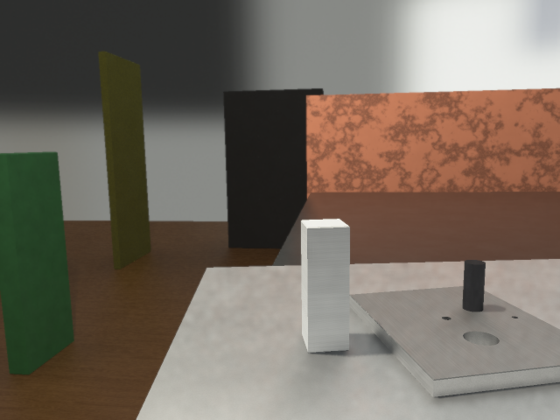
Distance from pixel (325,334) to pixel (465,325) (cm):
11
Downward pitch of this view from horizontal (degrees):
8
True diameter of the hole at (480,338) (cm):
2
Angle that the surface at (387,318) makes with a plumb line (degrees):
90
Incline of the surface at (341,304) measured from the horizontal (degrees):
90
